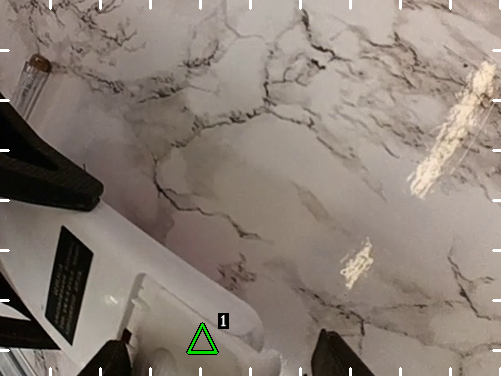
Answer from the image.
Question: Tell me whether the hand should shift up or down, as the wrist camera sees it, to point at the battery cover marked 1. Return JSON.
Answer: {"estimate": "up"}

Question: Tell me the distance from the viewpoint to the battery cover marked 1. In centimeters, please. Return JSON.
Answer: {"estimate_cm": 8}

